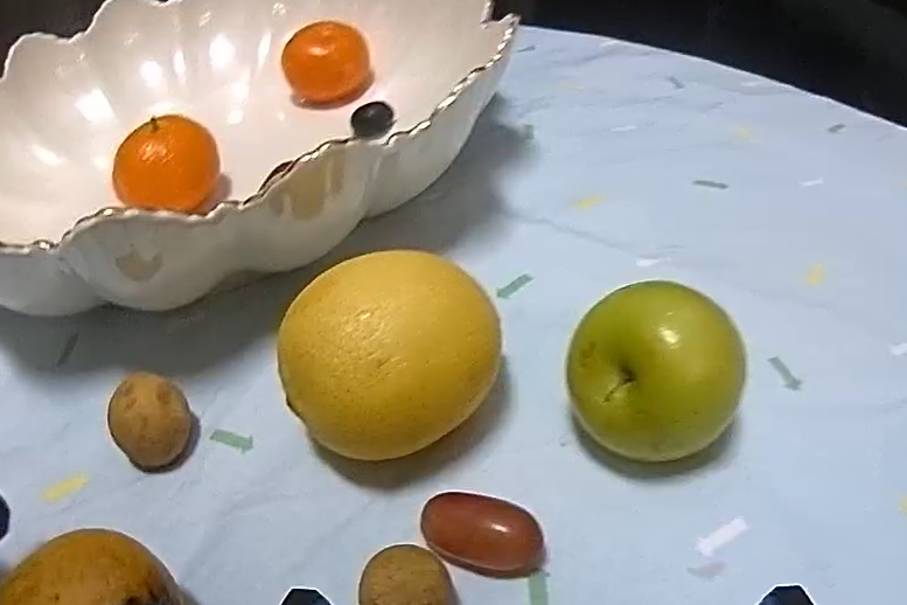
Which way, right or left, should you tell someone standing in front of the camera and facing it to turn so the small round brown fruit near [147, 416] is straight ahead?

right

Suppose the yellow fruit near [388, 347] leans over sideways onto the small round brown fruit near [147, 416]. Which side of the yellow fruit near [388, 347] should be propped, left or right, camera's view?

left

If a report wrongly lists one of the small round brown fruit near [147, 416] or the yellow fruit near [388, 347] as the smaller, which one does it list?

the yellow fruit

